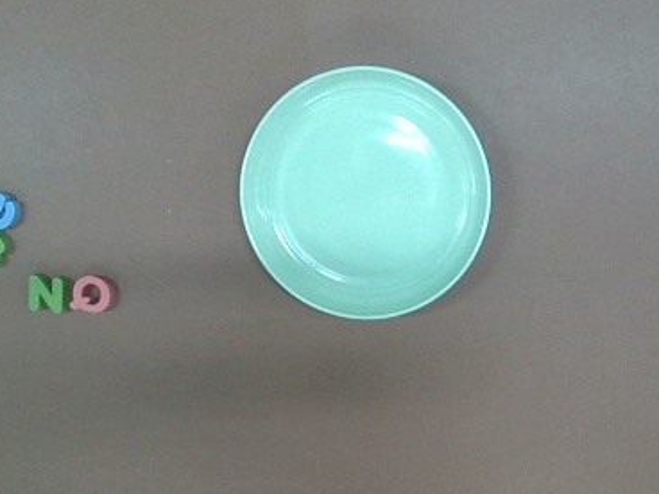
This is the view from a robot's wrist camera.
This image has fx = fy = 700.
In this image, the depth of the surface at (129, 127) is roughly 0.603 m.
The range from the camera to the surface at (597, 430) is 0.568 m.
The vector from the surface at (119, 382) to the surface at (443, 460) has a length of 0.296 m.
